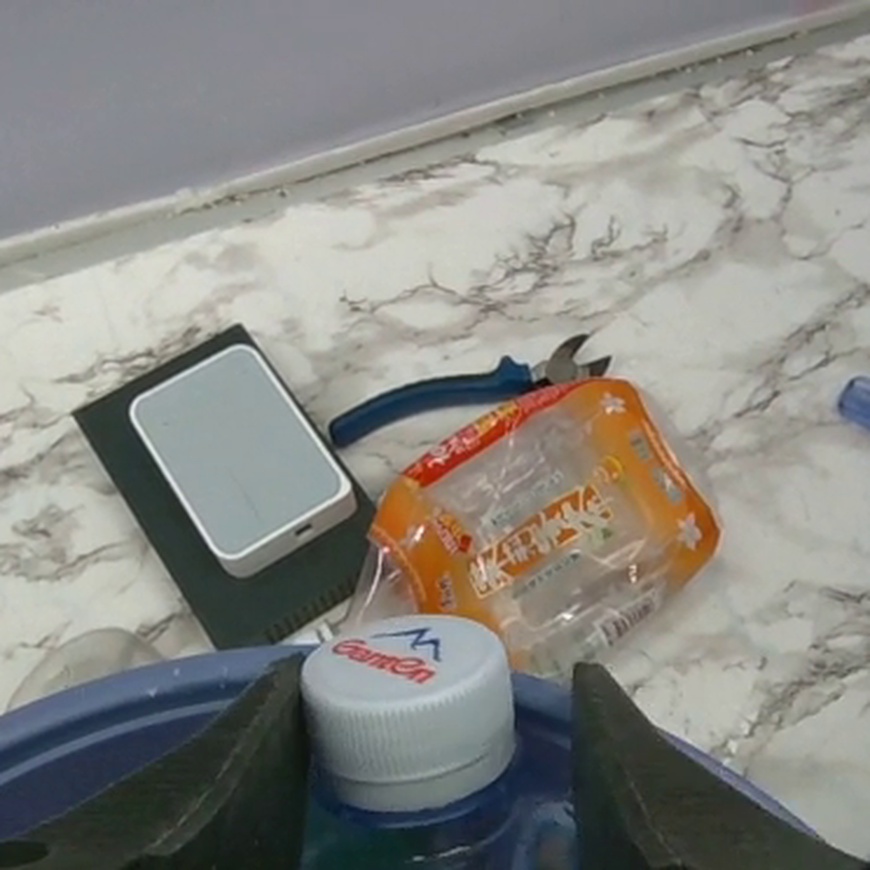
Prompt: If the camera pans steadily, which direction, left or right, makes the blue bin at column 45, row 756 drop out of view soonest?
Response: Right

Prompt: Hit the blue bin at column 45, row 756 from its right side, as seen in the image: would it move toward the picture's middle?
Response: No

